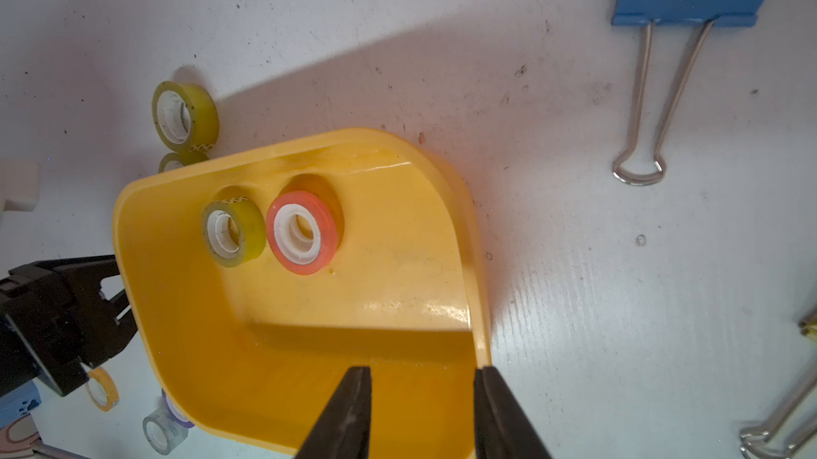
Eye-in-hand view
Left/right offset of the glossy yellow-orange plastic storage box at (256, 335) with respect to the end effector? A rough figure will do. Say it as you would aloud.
left by fifteen centimetres

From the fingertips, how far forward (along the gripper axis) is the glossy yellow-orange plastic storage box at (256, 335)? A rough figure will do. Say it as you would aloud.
thirteen centimetres

